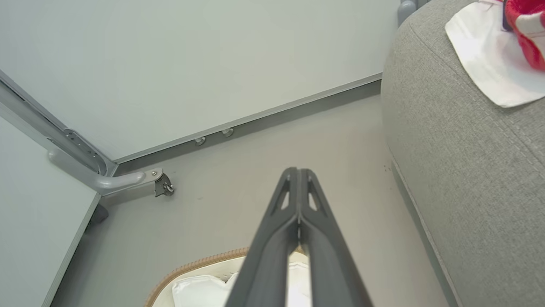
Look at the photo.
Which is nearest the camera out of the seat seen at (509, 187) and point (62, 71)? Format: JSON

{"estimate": "seat seen at (509, 187)"}

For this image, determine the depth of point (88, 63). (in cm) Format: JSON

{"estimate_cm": 62.9}

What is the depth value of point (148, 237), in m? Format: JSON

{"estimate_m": 0.691}

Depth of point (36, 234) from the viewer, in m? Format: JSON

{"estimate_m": 0.582}

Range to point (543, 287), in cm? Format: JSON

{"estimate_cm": 14.6}

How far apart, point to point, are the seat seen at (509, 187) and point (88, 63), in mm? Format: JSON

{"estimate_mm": 785}

